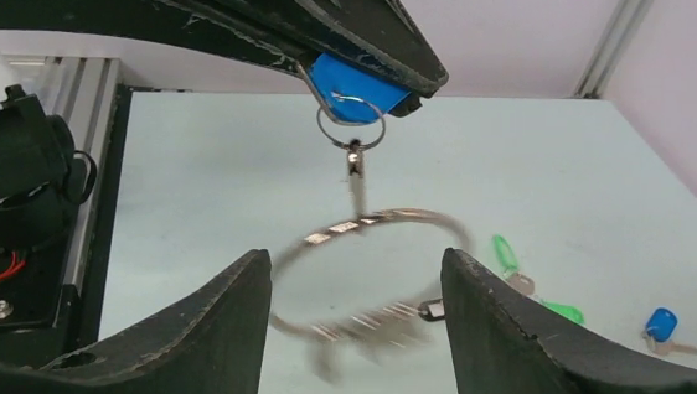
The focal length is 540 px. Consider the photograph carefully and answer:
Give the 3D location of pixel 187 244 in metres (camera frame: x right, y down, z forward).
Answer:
(-0.154, 0.046, 0.513)

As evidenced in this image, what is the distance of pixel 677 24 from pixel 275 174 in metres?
0.58

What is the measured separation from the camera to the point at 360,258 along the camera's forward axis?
531 mm

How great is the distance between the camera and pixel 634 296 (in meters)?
0.55

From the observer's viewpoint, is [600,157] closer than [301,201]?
No

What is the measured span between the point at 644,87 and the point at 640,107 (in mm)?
29

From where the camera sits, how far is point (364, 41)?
0.14 m

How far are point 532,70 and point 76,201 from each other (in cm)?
68.1

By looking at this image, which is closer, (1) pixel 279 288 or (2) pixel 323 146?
(1) pixel 279 288

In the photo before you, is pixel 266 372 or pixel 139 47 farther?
pixel 139 47

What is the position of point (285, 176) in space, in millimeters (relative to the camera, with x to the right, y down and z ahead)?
(-70, -23, 599)

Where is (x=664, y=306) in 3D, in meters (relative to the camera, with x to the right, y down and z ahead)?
(0.326, 0.114, 0.542)

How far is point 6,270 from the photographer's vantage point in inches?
17.62

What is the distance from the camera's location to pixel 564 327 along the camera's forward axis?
0.09m

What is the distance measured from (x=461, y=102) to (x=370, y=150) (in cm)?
19.2

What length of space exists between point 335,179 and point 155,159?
20.0 centimetres

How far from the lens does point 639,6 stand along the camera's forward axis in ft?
2.52

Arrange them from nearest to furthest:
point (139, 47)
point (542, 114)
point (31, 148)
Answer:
1. point (31, 148)
2. point (139, 47)
3. point (542, 114)

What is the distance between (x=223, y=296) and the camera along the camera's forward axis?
0.342 feet

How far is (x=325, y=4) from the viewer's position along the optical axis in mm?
135

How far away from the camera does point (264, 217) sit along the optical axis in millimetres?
552

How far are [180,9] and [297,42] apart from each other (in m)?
0.03

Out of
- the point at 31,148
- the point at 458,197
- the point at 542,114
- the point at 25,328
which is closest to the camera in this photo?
the point at 31,148
